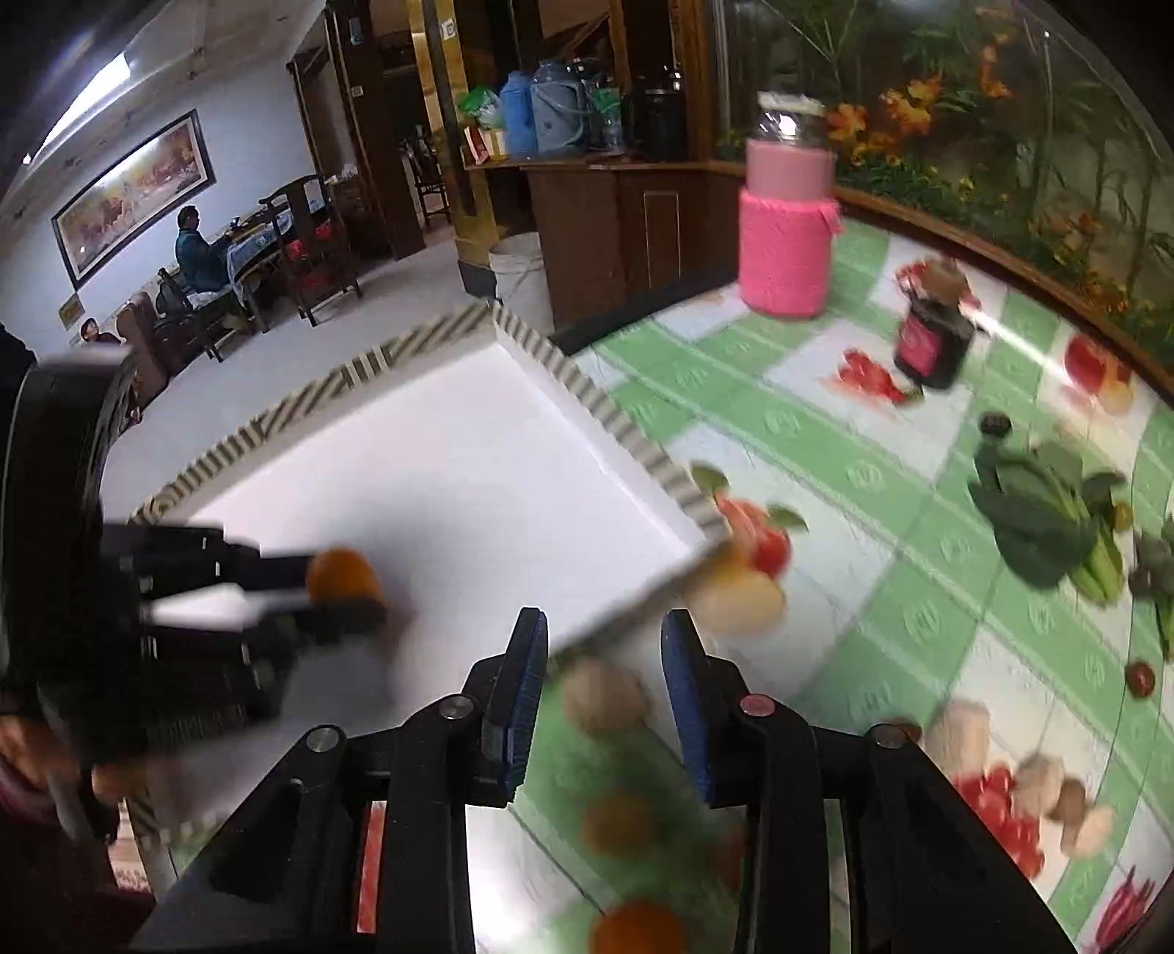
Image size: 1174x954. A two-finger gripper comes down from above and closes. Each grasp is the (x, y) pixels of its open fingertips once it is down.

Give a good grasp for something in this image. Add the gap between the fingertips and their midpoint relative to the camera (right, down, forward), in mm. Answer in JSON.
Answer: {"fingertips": [[629, 569], [664, 622]], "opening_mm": 28, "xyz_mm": [20, 38, 184]}

